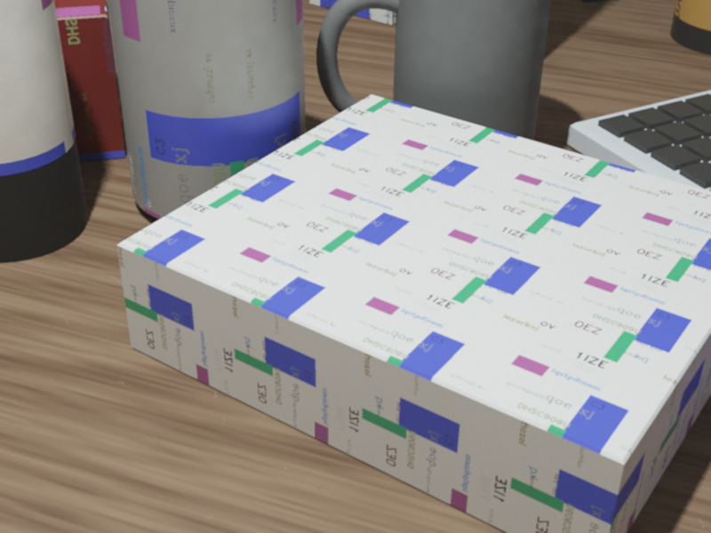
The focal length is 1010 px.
1. i need the depth for point x=696, y=129
I need it in meters.
0.492 metres
2. Of the two, the mug at x=454, y=58 and point x=23, y=55, which one is farther back?
the mug at x=454, y=58
3. Measure point x=696, y=129 to the mug at x=454, y=58, straight line. I need it in meters.
0.138 metres
4. Which of point x=545, y=284 and point x=147, y=146 is the camera farther from?
point x=147, y=146
5. Give me the direct distance from point x=259, y=1 to point x=23, y=55. I need it in meters.
0.090 metres
6. How far is point x=259, y=1 from me, looking through this camera, in meters?
0.382 metres
7. Could you estimate how far point x=0, y=178 is from the camera, in meters?
0.394 metres
8. Say the depth of point x=579, y=17. I need it in meters.
0.672 metres
